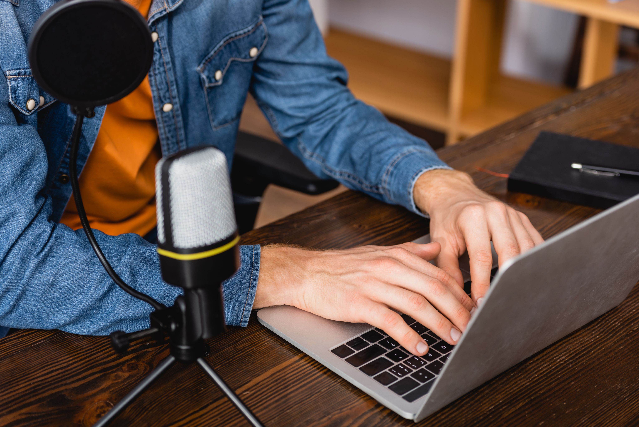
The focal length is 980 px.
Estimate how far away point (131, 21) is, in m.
0.734
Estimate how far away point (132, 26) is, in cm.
73.7
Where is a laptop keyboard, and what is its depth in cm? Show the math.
Position in the image: (399, 358)
Opposite edges: (333, 353), (452, 351)
Size in the image = √((452 − 333)² + (353 − 351)²) = 119 px
True size ≈ 10.5 cm
Distance from the camera = focal length × true size ÷ size in the image = 980 × 10.5 ÷ 119 = 86.5 cm
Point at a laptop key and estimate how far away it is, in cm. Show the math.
Position in the image: (365, 355)
Opposite edges: (348, 362), (383, 348)
Size in the image = √((383 − 348)² + (362 − 348)²) = 38 px
True size ≈ 3.3 cm
Distance from the camera = focal length × true size ÷ size in the image = 980 × 3.3 ÷ 38 = 85.1 cm
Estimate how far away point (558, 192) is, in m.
1.127
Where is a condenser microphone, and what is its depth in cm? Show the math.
Position in the image: (197, 233)
Opposite edges: (191, 148), (205, 337)
Size in the image = √((205 − 191)² + (337 − 148)²) = 190 px
True size ≈ 13.9 cm
Distance from the camera = focal length × true size ÷ size in the image = 980 × 13.9 ÷ 190 = 71.7 cm
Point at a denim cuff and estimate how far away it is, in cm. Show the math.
Position in the image: (242, 287)
Opposite edges: (232, 325), (253, 244)
Size in the image = √((253 − 232)² + (325 − 244)²) = 84 px
True size ≈ 7.8 cm
Distance from the camera = focal length × true size ÷ size in the image = 980 × 7.8 ÷ 84 = 91.0 cm
